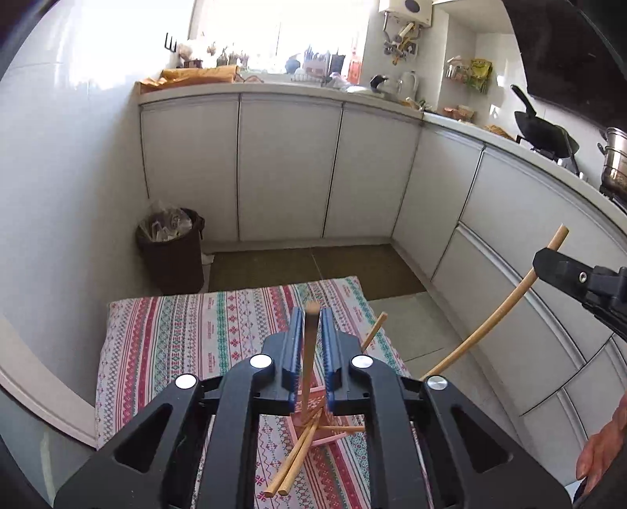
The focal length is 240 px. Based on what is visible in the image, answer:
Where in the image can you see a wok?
(545, 133)

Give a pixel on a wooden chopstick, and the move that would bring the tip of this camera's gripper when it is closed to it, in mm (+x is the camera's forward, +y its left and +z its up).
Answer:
(309, 352), offset (-9, 2, -17)

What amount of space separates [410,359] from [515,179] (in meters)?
0.720

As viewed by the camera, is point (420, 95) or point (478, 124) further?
point (420, 95)

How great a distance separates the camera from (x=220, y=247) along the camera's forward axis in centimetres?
107.9

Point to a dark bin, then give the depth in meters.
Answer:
[173, 246], 0.713 meters

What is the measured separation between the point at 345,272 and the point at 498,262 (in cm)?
68.0

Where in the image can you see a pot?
(615, 160)

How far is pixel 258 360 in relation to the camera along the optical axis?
0.260ft

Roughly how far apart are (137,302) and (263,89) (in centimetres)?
78.3

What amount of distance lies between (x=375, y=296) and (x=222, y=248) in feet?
2.410

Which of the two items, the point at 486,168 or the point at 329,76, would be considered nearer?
the point at 486,168

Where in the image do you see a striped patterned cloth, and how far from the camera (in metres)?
(176, 333), 0.401 metres

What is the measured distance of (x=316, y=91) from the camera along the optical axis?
29.61 inches

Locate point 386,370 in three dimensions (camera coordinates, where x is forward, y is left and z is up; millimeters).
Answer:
(73, -25, -39)

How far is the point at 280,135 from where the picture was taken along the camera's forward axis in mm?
840

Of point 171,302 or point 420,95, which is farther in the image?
point 420,95

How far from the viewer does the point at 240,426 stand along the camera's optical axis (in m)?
0.050

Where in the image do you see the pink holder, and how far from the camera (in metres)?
[317, 440], 0.221 metres

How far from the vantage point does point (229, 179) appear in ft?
2.925

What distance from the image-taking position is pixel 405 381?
7.4 centimetres

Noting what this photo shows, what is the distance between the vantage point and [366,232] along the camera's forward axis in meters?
1.247

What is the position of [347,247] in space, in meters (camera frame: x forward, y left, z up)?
(1.287, -0.182, 0.047)
